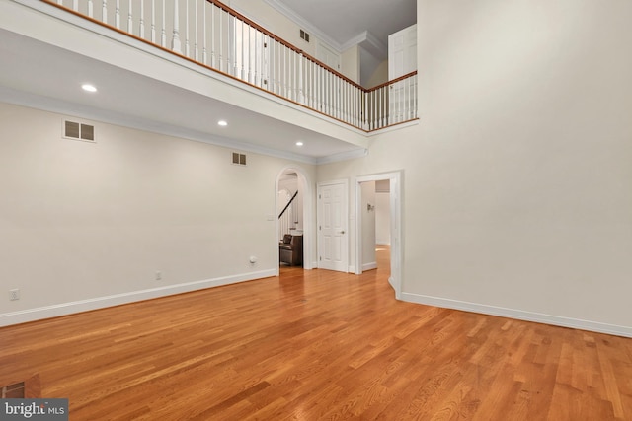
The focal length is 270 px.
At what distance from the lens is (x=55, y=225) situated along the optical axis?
12.1ft

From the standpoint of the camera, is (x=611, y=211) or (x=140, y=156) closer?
(x=611, y=211)

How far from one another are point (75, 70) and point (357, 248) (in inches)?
218

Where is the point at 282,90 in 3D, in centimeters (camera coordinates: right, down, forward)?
(-59, -217, 483)

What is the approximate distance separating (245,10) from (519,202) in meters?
6.07

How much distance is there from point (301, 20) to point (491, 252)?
6.42m

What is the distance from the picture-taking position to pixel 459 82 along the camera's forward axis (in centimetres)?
413

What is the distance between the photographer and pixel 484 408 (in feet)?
6.20

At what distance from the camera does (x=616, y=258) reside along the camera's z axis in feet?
10.2

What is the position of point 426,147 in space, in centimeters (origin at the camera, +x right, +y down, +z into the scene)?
(185, -106, 450)

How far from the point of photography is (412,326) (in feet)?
11.0

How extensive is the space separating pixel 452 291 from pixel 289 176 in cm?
741

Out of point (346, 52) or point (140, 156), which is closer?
point (140, 156)

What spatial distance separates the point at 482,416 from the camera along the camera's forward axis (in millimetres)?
1811

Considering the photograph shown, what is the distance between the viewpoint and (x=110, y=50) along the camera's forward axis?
107 inches

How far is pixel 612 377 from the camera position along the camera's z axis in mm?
2273

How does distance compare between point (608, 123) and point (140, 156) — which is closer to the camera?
point (608, 123)

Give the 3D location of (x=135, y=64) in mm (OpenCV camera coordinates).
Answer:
(-1932, -1567, 2881)

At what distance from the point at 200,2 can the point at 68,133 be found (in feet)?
10.4

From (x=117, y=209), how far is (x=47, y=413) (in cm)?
307

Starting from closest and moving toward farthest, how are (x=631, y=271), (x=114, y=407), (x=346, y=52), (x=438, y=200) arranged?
(x=114, y=407), (x=631, y=271), (x=438, y=200), (x=346, y=52)

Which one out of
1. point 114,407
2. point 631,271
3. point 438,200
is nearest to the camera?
point 114,407

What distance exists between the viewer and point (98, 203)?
4012 mm
